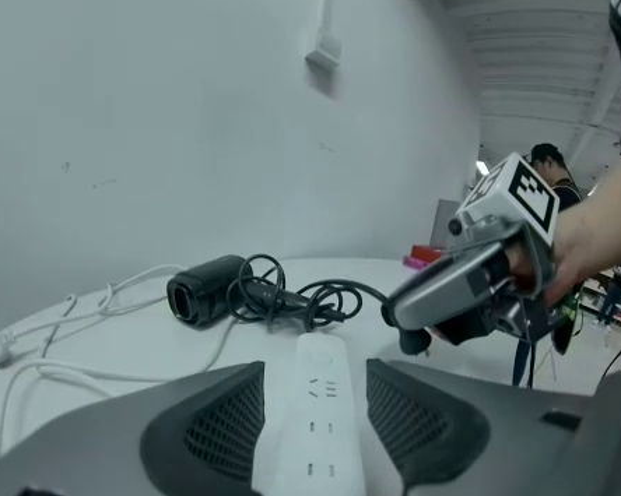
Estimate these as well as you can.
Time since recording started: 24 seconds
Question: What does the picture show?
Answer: A gripper's two jaws are around a white power strip on a white table, with a black cylindrical device, cables and another hand-held gripper nearby.

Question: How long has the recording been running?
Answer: 24 seconds

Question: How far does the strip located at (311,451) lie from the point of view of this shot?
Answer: 9.4cm.

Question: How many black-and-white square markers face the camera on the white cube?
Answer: Two

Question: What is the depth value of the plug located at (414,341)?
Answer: 15.1cm.

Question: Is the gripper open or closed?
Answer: Open

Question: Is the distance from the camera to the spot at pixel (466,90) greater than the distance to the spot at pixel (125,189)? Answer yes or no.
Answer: Yes.

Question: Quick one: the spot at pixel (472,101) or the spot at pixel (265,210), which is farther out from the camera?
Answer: The spot at pixel (472,101).

